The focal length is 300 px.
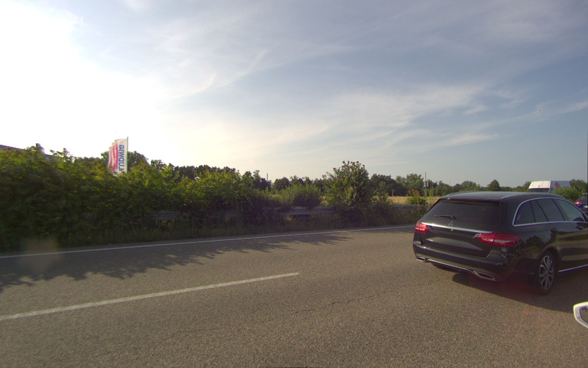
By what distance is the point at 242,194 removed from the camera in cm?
1033

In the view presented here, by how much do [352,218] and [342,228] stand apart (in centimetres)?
134

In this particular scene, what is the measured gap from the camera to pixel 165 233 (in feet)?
27.1

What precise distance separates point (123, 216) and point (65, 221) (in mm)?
1275

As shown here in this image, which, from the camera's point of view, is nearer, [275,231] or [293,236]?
[293,236]

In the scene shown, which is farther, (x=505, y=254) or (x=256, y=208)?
(x=256, y=208)

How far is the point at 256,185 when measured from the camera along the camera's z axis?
11.0 meters

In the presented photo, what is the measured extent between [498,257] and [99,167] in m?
9.13

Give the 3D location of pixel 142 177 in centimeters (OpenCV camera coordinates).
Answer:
(-452, -25, 884)

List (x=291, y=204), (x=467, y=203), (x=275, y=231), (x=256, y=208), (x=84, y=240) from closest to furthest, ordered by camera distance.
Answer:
(x=467, y=203) < (x=84, y=240) < (x=275, y=231) < (x=256, y=208) < (x=291, y=204)

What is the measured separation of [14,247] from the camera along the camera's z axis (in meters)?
6.56

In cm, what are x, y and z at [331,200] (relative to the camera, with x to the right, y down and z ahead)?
(148, 55, 1250)

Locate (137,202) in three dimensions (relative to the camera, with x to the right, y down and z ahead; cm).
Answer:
(-441, 43, 838)

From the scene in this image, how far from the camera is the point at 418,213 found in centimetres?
380

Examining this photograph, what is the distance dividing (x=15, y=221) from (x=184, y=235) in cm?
371

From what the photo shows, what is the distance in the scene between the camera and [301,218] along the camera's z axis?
11182 mm

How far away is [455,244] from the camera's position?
3476 millimetres

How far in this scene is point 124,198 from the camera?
8223mm

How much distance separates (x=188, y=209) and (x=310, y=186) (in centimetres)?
463

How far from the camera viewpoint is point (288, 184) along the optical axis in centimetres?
1177

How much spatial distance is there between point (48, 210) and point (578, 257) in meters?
11.0

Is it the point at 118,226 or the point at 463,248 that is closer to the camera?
the point at 463,248

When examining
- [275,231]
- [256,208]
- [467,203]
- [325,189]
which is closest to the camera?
[467,203]
